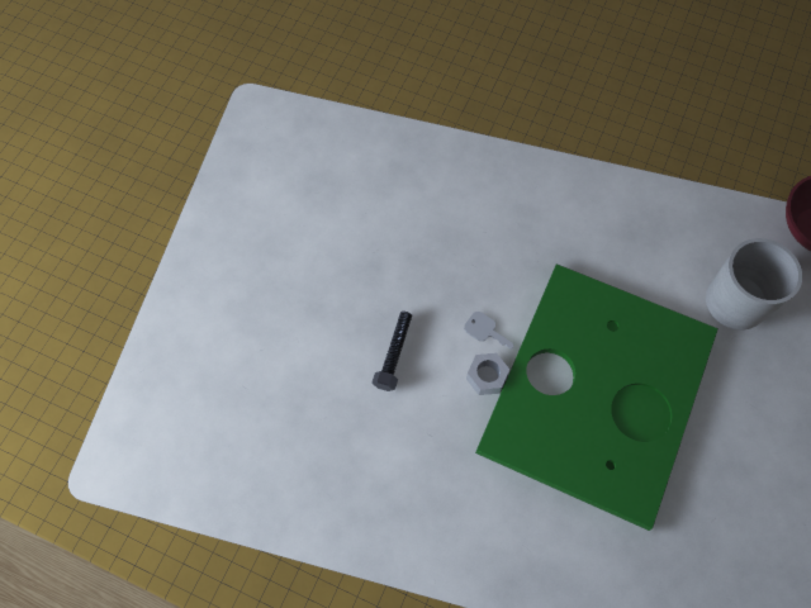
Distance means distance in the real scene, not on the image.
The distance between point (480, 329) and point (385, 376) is 0.100 m.
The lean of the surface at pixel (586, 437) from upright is 90 deg.
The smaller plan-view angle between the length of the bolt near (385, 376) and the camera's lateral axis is 74 deg.
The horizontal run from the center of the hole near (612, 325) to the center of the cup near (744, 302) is 0.124 m.
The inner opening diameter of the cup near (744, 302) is 0.056 m.
